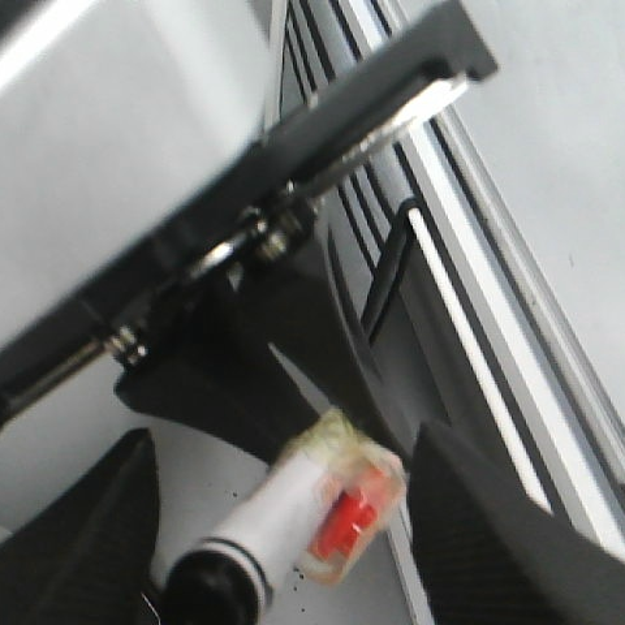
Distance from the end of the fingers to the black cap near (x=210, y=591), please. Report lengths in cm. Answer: 2.6
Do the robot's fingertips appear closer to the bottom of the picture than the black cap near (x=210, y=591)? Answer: no
